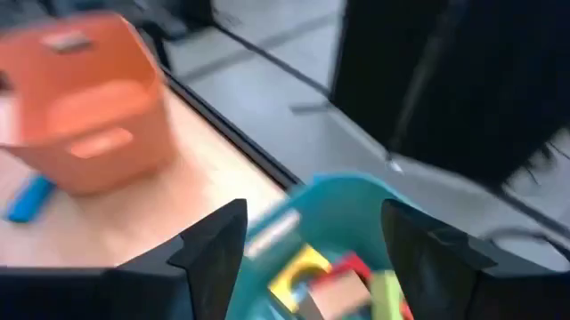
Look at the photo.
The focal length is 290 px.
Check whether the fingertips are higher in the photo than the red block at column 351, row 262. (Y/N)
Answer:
Y
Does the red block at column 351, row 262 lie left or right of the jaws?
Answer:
Right
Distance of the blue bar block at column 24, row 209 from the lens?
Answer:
34.9 centimetres
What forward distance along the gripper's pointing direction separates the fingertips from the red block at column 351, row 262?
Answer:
14.2 centimetres
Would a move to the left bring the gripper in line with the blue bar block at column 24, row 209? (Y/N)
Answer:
Y
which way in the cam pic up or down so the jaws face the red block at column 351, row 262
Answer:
Down
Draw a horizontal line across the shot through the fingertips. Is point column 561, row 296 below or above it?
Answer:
Below
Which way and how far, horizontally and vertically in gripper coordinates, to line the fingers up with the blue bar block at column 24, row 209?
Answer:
Left 33.2 centimetres, then down 12.2 centimetres
